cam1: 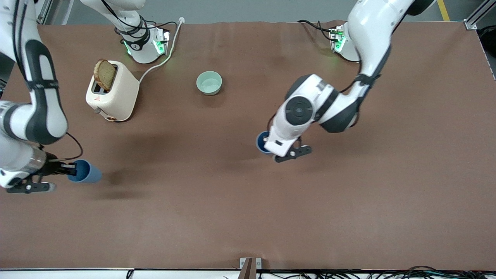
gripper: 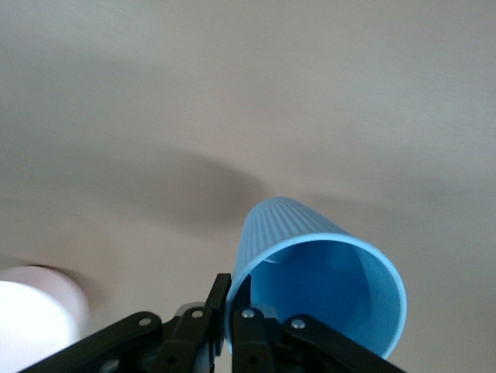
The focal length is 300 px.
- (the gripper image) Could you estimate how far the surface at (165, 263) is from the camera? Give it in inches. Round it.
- Looks like 13 inches.
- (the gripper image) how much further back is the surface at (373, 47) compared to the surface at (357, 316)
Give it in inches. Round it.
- Around 3 inches, I think.
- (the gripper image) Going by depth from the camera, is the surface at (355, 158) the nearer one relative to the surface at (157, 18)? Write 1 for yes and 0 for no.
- 0
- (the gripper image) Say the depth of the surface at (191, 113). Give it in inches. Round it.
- About 11 inches from the camera.
